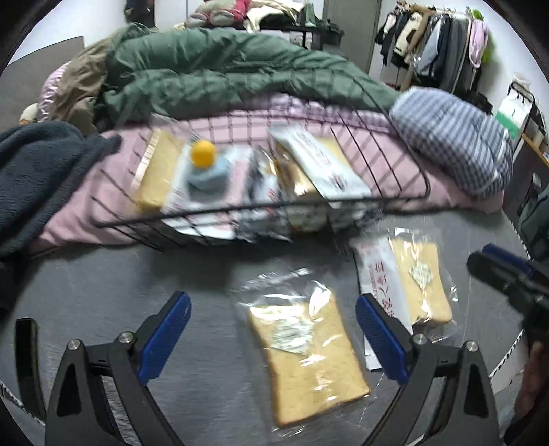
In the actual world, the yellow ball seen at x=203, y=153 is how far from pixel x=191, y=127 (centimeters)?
27.1 centimeters
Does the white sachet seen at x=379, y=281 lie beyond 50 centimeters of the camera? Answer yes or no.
no
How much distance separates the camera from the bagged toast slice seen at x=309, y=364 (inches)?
5.9 inches
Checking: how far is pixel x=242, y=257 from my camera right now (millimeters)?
228 millimeters
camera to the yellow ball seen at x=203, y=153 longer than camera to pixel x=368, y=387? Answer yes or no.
yes
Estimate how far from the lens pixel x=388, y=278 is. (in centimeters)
19.5 centimeters
